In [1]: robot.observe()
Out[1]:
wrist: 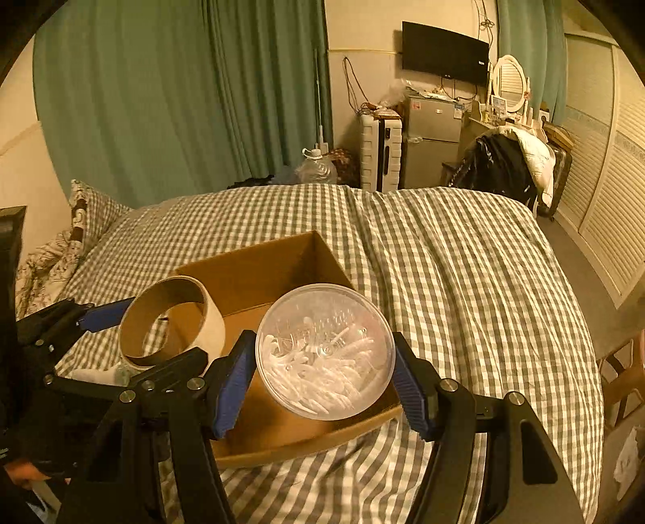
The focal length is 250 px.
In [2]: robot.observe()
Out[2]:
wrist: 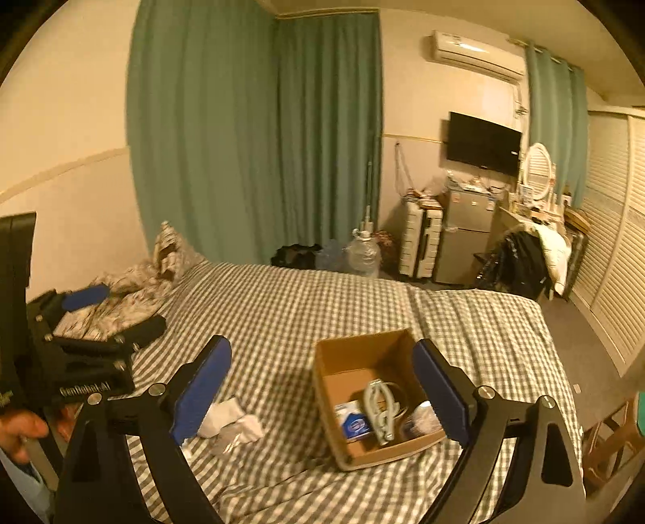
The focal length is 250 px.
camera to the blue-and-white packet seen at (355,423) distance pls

36 cm

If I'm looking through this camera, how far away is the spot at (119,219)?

66 cm

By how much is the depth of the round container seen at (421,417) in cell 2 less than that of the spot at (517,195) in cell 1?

50 cm

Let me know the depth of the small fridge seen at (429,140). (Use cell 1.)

144 cm

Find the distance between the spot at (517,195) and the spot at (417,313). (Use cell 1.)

96 cm

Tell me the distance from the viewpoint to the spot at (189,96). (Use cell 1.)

120 cm

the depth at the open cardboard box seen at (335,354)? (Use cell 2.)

45 cm

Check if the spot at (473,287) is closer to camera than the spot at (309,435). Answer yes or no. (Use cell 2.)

No

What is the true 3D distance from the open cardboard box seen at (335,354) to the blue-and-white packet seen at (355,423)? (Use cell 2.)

14 cm

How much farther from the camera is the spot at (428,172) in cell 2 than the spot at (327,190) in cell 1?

135 cm

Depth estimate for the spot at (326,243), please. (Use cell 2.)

244 cm

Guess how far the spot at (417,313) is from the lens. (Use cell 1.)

31 cm

